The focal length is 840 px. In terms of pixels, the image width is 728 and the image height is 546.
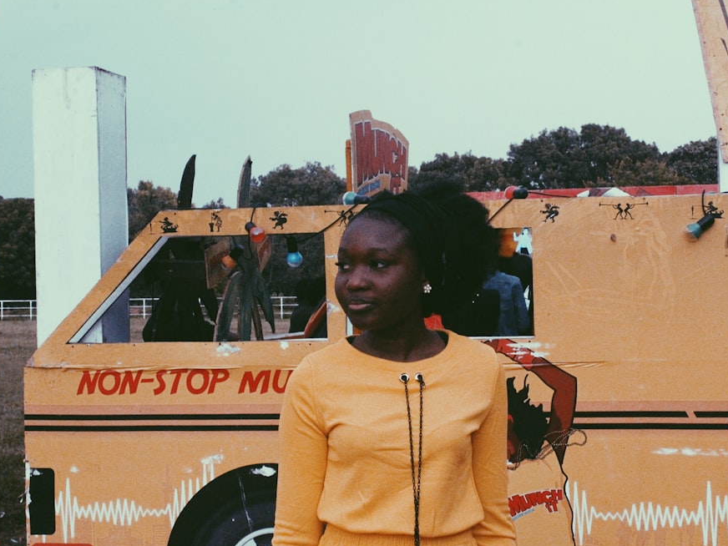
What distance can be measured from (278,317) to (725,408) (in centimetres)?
1864

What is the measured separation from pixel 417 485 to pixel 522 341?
7.22ft

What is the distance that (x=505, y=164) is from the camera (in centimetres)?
2907

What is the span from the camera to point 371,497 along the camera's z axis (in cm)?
172

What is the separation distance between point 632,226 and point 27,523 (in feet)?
10.4

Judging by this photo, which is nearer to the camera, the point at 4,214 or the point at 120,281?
the point at 120,281

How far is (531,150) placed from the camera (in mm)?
29053

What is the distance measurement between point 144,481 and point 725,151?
4.25 meters

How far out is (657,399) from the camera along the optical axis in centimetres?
374

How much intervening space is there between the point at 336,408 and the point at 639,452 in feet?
8.07

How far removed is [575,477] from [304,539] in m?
2.34

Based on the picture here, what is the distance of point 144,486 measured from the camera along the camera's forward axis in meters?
3.96

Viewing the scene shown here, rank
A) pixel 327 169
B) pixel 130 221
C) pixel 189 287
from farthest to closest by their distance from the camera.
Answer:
pixel 327 169 → pixel 130 221 → pixel 189 287

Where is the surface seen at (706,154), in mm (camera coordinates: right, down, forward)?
(11299, -3923, 27609)

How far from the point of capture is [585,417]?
3.78 m

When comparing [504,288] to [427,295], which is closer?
[427,295]

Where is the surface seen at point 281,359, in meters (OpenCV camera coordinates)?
(-0.38, 0.40, 3.89)

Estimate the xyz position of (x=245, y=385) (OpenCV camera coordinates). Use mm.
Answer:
(-544, 518, 3902)

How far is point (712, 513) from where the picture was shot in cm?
372

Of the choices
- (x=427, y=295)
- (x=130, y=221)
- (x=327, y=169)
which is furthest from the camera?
(x=327, y=169)

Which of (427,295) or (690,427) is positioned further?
(690,427)

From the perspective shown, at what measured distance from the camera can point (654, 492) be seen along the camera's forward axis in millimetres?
3745

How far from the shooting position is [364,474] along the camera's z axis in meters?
1.72
